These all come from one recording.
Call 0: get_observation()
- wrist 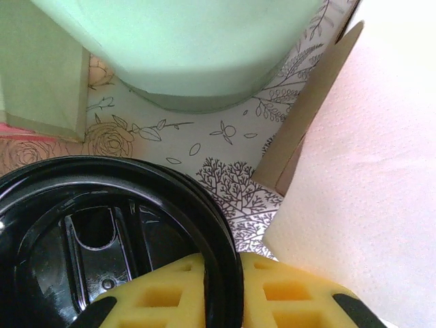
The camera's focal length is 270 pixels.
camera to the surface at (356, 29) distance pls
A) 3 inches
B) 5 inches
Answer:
A
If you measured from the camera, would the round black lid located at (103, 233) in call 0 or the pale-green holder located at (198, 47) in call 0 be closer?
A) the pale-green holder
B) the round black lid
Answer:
A
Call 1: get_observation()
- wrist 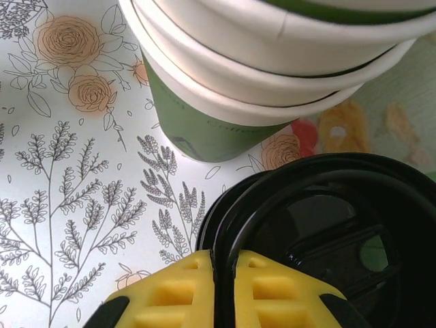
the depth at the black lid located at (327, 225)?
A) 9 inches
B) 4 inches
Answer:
B
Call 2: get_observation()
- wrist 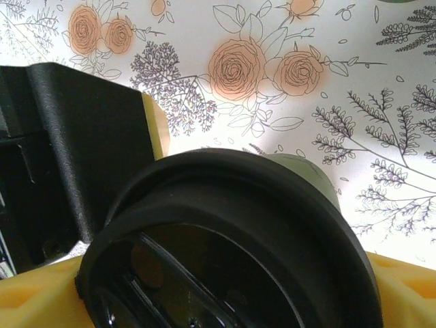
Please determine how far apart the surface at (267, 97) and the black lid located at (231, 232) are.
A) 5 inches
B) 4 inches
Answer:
A
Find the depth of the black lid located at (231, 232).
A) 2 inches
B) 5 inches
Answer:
A
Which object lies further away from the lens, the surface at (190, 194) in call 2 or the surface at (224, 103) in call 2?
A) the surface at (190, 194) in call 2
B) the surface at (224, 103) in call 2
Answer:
B
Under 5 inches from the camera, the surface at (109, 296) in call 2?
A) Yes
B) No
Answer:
A
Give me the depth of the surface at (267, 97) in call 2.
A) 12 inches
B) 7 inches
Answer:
B
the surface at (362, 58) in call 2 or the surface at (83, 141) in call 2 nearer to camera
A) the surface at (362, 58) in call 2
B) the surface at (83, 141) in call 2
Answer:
B
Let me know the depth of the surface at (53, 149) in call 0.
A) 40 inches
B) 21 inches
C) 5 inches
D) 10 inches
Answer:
C
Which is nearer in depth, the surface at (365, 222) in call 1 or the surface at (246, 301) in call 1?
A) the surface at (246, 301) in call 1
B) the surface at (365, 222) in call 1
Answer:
A
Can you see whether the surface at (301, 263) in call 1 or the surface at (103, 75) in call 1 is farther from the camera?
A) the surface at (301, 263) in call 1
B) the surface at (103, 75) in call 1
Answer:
B
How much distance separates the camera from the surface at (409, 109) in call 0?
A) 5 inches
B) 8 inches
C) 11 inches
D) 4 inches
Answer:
D
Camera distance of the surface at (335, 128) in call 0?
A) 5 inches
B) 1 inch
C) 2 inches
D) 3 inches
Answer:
D
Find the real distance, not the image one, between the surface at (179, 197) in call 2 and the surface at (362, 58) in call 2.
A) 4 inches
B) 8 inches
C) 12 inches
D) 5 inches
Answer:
D
